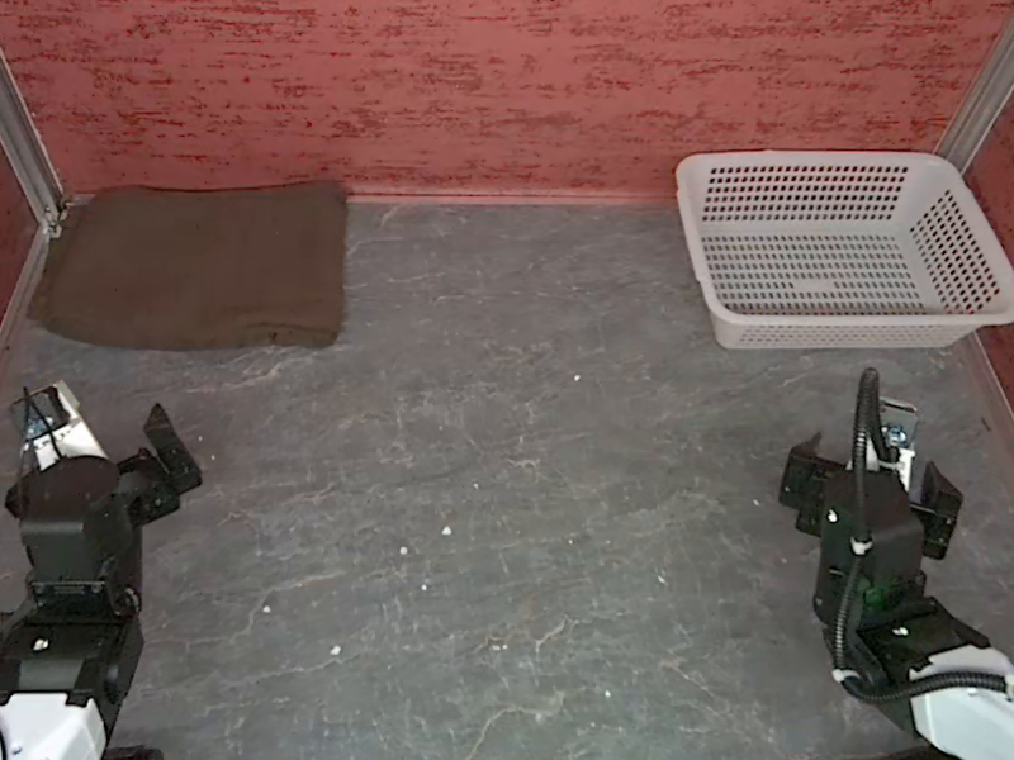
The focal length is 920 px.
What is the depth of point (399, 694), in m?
0.84
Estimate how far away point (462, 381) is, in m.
1.06
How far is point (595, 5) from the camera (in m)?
1.03
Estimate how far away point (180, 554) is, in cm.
92.4
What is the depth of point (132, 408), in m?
1.04
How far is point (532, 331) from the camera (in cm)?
110.9
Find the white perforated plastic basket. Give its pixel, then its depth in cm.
(890, 248), 118.1 cm
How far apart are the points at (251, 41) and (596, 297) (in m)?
0.52
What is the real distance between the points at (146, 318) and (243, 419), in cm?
16.9
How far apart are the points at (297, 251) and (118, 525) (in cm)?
58.8
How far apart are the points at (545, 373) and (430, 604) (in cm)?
30.0
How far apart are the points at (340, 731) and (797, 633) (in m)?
0.44
